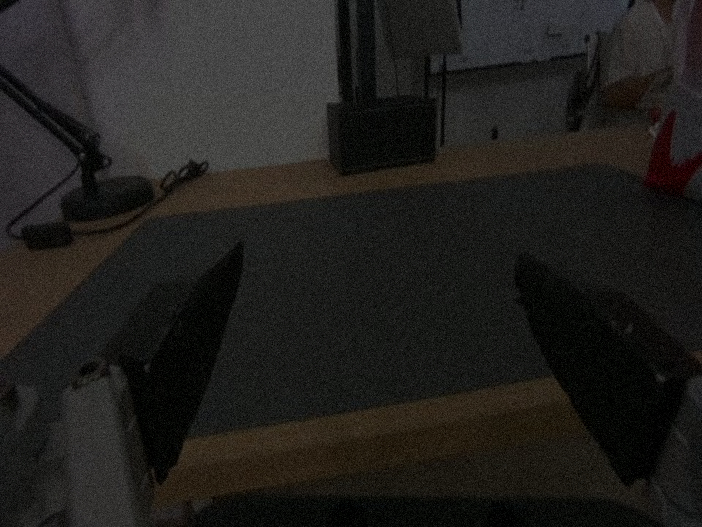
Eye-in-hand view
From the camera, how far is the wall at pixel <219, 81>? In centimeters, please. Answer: 77.5 cm
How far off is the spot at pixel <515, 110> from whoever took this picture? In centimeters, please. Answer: 316.5 cm
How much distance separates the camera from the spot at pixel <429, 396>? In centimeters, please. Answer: 24.9 cm
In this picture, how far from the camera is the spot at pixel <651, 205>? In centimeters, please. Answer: 47.5 cm
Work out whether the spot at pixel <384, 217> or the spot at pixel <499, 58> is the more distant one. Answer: the spot at pixel <499, 58>
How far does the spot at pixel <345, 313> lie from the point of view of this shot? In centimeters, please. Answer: 32.9 cm
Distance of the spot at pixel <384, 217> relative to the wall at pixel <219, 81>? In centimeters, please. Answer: 49.8 cm
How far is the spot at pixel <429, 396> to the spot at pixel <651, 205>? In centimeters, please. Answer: 44.1 cm
